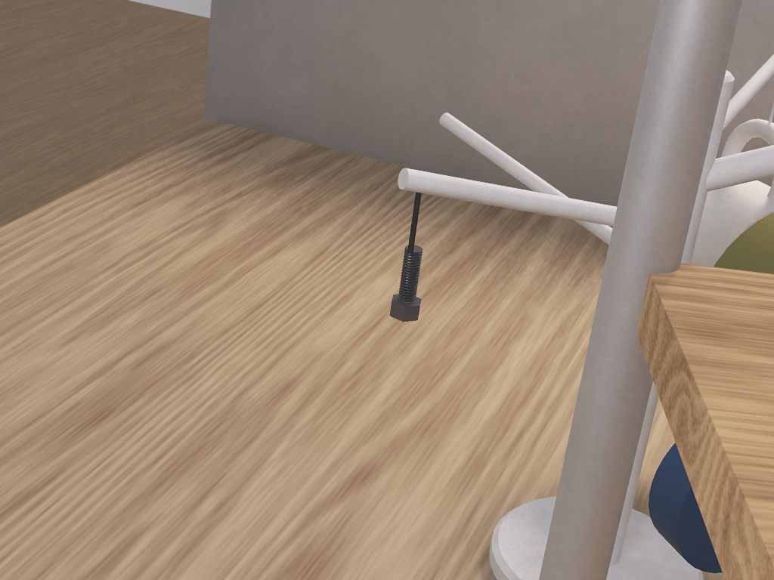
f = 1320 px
Q1. How much distance separates the camera from the point at [456, 229]?
Options: 57 centimetres | 222 centimetres | 438 centimetres | 112 centimetres
A1. 112 centimetres

Q2. Pick the farther one: the bolt at [407, 297] or the point at [44, 486].
Options: the point at [44, 486] | the bolt at [407, 297]
A2. the point at [44, 486]

Q3. Which one is more in the foreground, the point at [379, 575] or the point at [338, 59]?
Options: the point at [379, 575] | the point at [338, 59]
A3. the point at [379, 575]

Q4. farther from camera: the point at [679, 538] than the point at [236, 135]?
Options: No | Yes
A4. No

